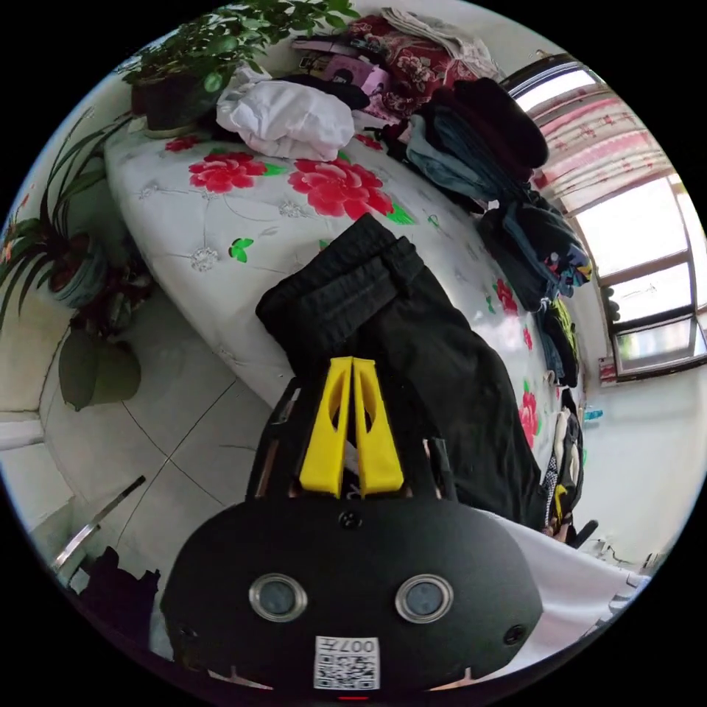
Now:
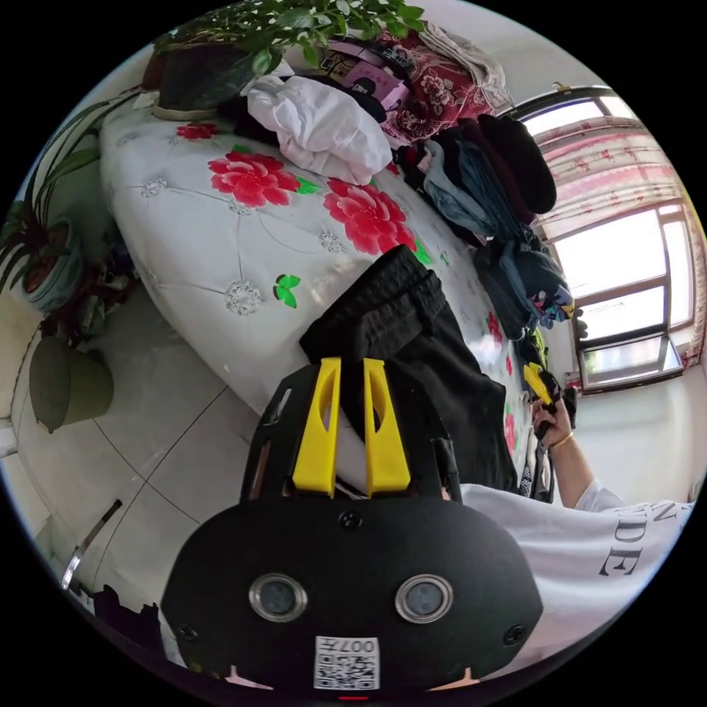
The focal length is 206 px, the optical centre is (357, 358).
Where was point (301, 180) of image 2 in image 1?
[268, 166]
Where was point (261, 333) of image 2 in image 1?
[215, 284]
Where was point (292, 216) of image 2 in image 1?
[255, 194]
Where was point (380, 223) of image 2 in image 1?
[349, 190]
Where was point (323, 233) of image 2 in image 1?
[284, 204]
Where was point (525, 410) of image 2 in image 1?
[551, 392]
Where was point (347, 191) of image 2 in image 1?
[314, 168]
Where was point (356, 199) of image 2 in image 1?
[323, 173]
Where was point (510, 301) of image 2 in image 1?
[522, 267]
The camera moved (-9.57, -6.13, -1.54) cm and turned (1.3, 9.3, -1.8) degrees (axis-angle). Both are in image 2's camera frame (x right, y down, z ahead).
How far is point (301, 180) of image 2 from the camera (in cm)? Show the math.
Same point in image 1: (268, 166)
Lens distortion: too large to triangulate
Depth ~ 24.1 cm
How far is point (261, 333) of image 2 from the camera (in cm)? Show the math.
Same point in image 1: (215, 284)
Lens distortion: too large to triangulate
Depth ~ 18.2 cm
